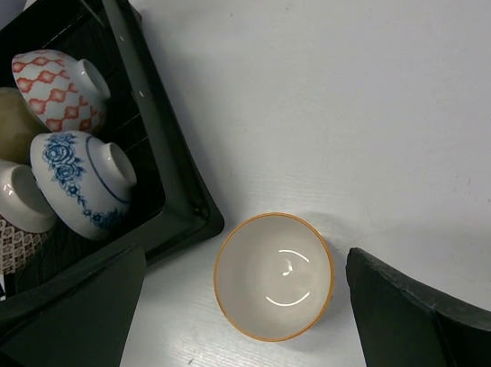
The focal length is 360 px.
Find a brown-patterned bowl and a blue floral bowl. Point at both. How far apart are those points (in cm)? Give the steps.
Brown-patterned bowl: at (7, 218), depth ≈ 31.3 cm
Blue floral bowl: at (85, 176), depth ≈ 31.4 cm
Gap across the image ≈ 7.9 cm
Depth gap = 31.4 − 31.3 = 0.1 cm
Total distance = √(gap across the image² + depth gap²) = √(7.9² + 0.1²) = 7.9 cm
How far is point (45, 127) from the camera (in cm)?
37.8
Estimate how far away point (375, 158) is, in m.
0.36
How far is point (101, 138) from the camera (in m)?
0.47
